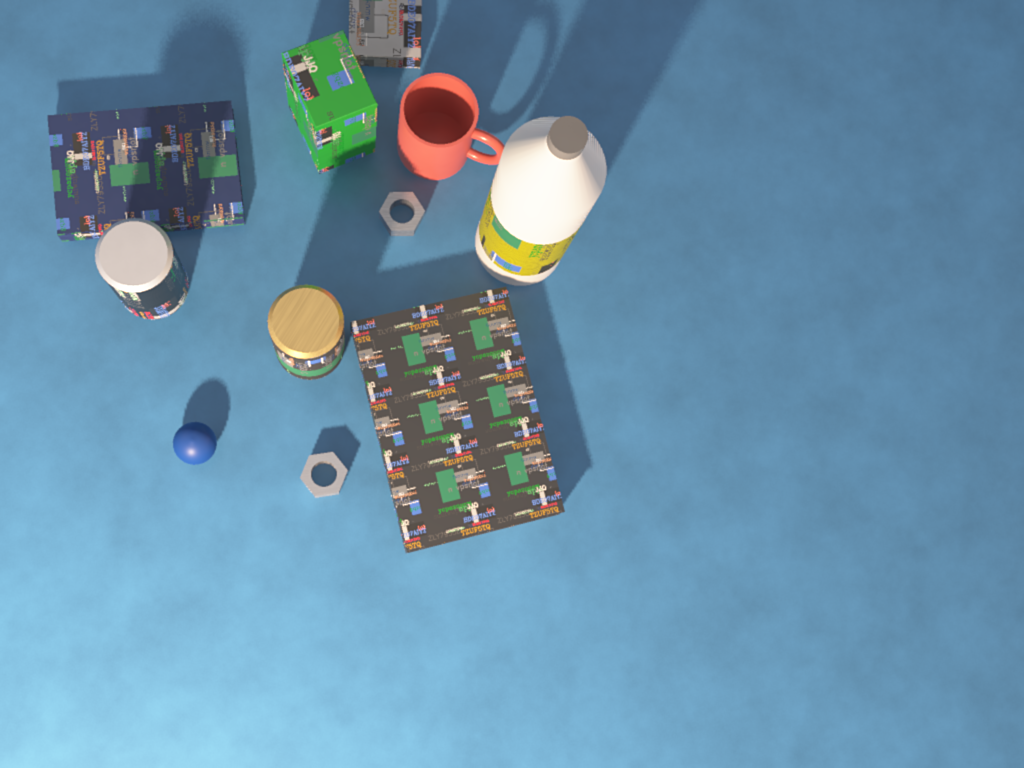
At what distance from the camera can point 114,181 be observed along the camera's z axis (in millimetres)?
1265

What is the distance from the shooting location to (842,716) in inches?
50.66

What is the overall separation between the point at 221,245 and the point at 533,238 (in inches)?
12.99

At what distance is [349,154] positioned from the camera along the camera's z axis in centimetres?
129.6

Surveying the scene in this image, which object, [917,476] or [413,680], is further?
[917,476]

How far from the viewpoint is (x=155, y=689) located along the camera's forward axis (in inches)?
47.92

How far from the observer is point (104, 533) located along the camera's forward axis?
48.59 inches

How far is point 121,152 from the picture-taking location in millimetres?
1271

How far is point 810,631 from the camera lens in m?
1.297

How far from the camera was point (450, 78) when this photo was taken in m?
1.244

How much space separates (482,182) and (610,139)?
140 millimetres

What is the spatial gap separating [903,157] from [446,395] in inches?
21.50

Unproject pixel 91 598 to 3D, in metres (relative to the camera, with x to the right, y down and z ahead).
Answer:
(-0.385, 0.197, 1.224)

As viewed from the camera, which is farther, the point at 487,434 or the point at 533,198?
the point at 487,434

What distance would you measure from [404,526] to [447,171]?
350 mm

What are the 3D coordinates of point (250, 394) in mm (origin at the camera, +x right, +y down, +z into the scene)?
(-249, 10, 1271)

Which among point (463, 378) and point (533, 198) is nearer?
point (533, 198)
